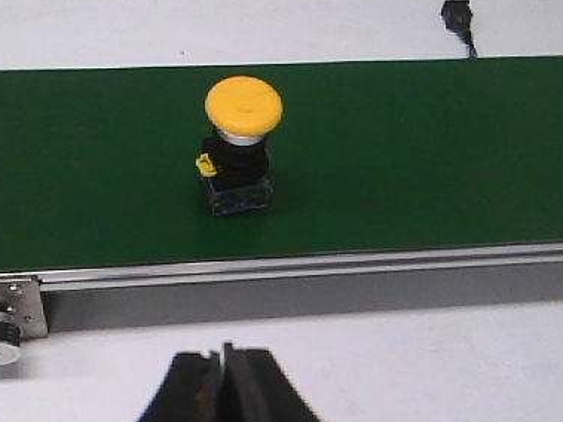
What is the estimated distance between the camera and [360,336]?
1.485 feet

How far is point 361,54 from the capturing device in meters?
0.601

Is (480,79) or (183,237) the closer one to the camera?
(183,237)

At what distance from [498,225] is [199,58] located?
0.887ft

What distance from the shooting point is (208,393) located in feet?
0.333

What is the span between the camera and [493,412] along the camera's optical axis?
0.436 m

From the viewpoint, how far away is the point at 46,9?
22.97 inches

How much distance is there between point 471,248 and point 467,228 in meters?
0.014

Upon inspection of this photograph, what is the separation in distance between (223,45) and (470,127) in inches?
8.54

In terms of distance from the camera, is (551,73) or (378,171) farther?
(551,73)

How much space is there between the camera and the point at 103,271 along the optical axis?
1.233ft

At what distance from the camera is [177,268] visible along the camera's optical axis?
0.384m

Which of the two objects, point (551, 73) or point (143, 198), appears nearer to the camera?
point (143, 198)

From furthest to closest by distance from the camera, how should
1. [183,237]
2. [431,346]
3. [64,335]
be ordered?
1. [431,346]
2. [64,335]
3. [183,237]

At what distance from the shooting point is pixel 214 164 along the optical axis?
1.255ft

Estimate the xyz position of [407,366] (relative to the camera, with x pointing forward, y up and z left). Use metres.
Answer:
(0.446, -0.094, -0.076)

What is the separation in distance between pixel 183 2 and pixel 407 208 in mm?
296

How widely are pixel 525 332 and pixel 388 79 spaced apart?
182 millimetres

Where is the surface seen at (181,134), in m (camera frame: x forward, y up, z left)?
(0.436, 0.046, 0.060)

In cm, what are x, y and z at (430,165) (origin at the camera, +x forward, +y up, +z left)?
(44.6, 2.7, -8.8)

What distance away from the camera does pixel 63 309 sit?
432mm

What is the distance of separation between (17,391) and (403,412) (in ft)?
0.727

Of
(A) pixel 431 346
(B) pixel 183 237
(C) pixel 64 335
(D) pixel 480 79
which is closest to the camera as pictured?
(B) pixel 183 237
